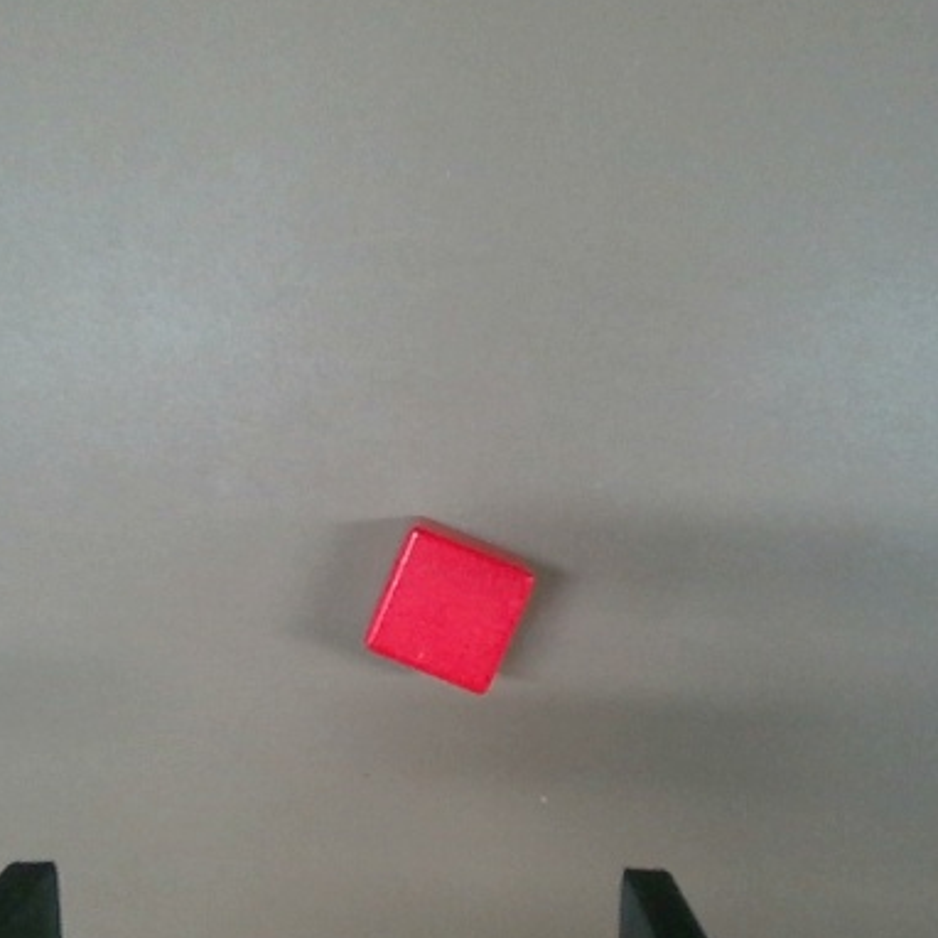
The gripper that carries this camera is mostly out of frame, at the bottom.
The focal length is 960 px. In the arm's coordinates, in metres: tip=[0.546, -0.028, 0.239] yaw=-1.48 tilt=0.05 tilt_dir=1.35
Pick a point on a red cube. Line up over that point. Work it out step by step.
Red cube: pixel (453, 610)
Going straight down, the gripper lands at: (402, 670)
Offset right in the picture ≈ 0.022 m
Offset up in the picture ≈ 0.031 m
Picture right, in the arm's axes = (cos(yaw), sin(yaw)) = (cos(-1.48), sin(-1.48)) = (0.091, -0.996)
Picture up, in the arm's axes = (-sin(yaw), cos(yaw)) = (0.996, 0.091)
Move = offset right × picture right + offset up × picture up = 0.022 × (0.091, -0.996) + 0.031 × (0.996, 0.091) = (0.033, -0.019) m
Target = tip + move = (0.546, -0.028) + (0.033, -0.019) = (0.579, -0.047) m
Length of the move = √(0.033² + (-0.019)²) = 0.038 m
Already lined up (within 0.02 m)? 0.038 ≥ 0.02, so no
